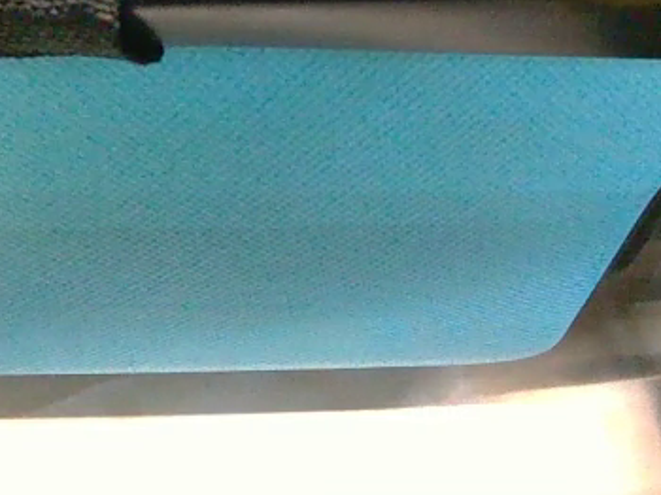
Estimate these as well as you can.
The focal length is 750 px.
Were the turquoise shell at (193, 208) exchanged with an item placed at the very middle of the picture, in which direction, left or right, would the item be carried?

Left.

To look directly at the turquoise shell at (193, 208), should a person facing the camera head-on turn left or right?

Right.

